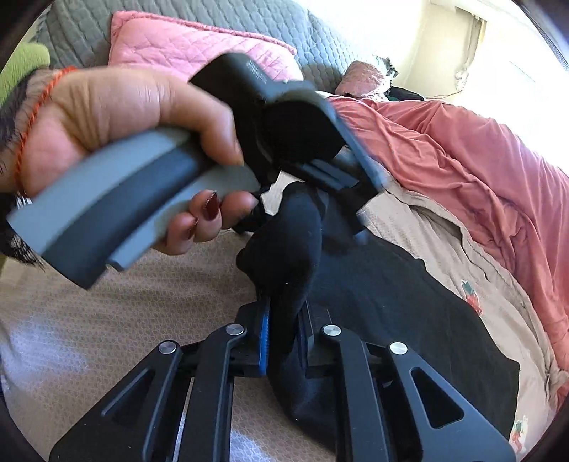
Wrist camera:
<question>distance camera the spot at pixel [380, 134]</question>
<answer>18.1 inches.</answer>
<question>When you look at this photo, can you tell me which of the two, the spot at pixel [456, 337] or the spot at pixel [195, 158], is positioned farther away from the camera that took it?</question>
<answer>The spot at pixel [456, 337].</answer>
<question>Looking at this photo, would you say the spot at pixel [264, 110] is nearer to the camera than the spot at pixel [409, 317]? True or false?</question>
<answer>True.</answer>
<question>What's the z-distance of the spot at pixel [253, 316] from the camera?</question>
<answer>3.5 inches.</answer>
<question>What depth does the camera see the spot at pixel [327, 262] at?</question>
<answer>7.5 inches.</answer>
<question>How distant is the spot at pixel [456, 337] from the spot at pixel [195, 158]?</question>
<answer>11.4 inches.</answer>
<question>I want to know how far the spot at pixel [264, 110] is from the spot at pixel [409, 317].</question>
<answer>8.2 inches.</answer>
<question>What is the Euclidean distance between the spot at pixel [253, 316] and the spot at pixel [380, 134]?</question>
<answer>20.9 inches.</answer>
